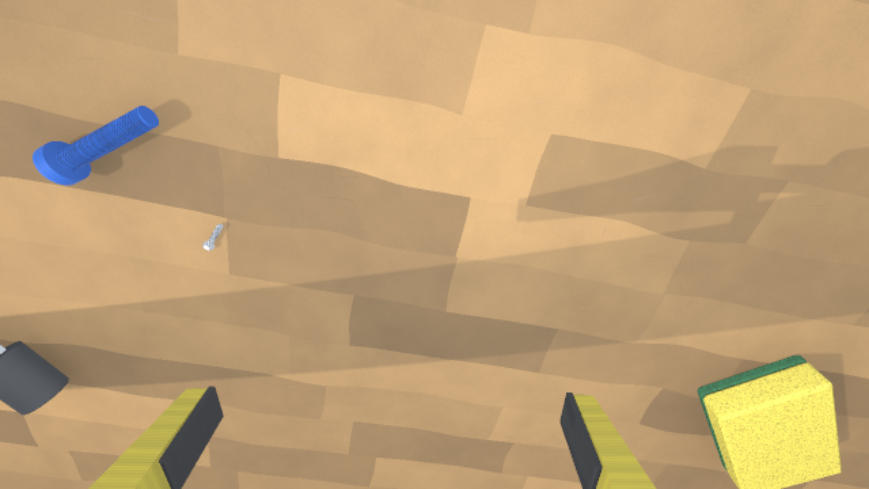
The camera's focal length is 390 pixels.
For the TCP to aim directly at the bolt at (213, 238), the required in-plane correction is 103 mm to the left and 3 mm up.
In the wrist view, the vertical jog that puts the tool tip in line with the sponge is 117 mm down.
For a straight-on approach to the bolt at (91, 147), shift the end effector 138 mm to the left and 53 mm up.
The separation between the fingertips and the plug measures 261 mm.
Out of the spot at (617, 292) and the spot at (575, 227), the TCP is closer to the spot at (575, 227).
